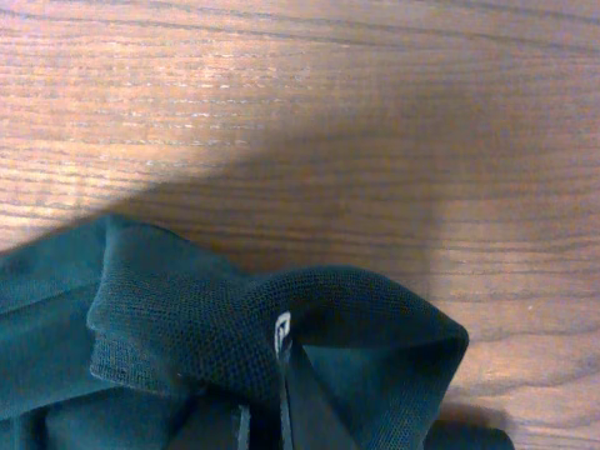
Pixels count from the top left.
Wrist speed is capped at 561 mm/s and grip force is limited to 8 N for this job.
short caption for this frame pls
Dark green fabric on wood grain
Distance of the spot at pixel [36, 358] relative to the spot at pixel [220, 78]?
18.0 centimetres.
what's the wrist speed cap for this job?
The wrist speed cap is 561 mm/s.
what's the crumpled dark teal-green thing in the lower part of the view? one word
Cloth
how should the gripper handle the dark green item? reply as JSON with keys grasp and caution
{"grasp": "pinch a raised fold gently", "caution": "lift slowly so it doesn't snag or slip"}
